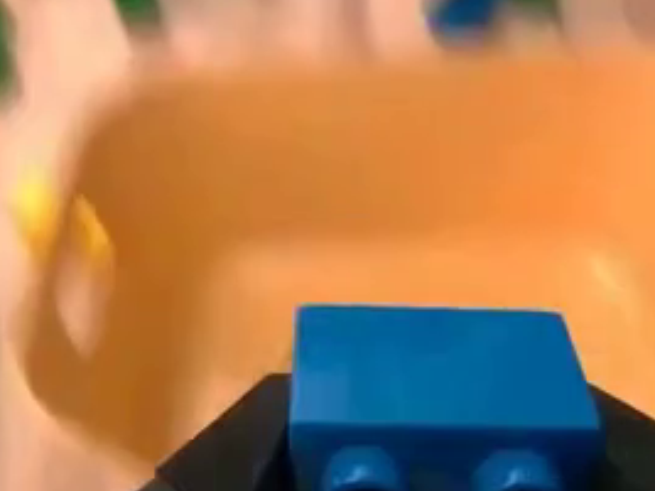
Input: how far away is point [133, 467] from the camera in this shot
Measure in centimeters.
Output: 25.8 centimeters
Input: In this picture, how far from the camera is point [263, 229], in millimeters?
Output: 416 millimeters
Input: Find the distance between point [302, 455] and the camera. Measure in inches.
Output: 3.2 inches
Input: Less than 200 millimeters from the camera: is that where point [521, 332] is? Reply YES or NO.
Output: YES
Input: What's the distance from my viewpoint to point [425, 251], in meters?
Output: 0.424 meters
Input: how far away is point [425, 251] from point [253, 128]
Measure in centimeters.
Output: 11.6 centimeters
